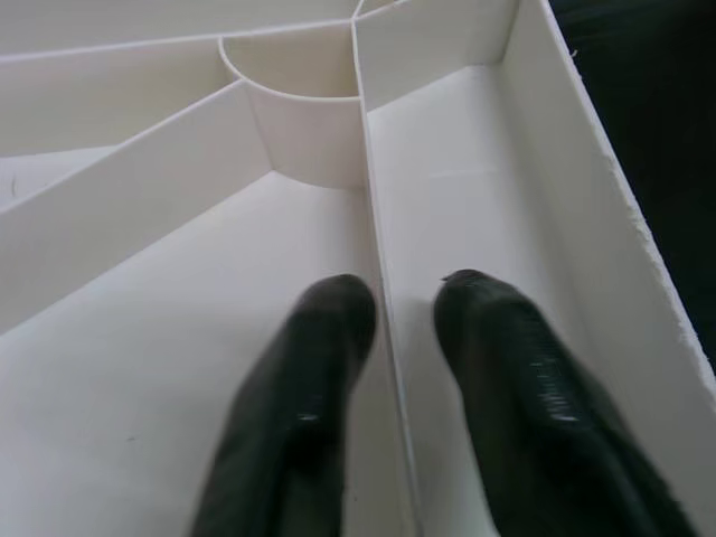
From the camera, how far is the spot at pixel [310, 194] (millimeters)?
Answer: 146
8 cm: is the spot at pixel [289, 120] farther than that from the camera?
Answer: yes
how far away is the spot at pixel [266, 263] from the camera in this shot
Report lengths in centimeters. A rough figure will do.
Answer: 13
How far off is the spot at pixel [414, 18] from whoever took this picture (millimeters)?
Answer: 128
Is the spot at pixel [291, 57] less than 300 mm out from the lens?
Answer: yes
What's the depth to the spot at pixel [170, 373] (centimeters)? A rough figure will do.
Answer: 12
